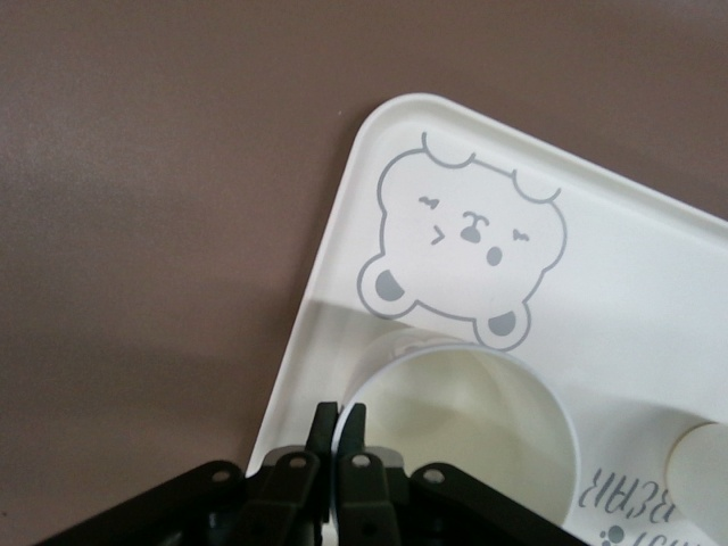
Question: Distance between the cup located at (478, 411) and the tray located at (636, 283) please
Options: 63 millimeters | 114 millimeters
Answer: 114 millimeters

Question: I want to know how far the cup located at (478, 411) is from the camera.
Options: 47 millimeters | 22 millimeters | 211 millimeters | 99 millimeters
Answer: 211 millimeters

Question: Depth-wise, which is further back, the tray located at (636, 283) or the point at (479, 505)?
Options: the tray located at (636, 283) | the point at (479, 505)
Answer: the tray located at (636, 283)

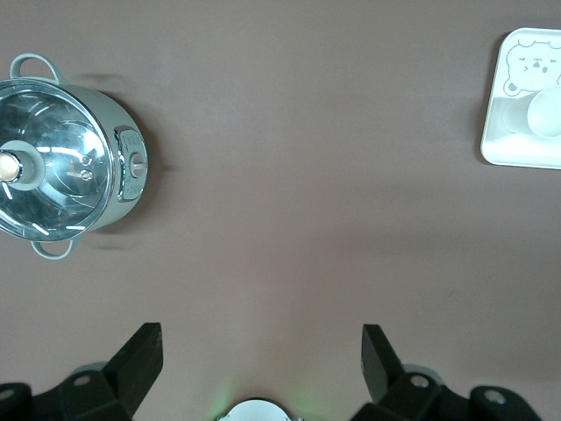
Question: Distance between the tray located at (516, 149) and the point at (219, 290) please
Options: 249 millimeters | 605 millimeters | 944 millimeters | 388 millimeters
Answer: 605 millimeters

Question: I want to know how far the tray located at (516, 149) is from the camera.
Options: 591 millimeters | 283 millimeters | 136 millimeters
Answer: 591 millimeters

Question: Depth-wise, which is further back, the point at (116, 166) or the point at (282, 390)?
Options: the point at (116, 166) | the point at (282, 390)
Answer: the point at (282, 390)

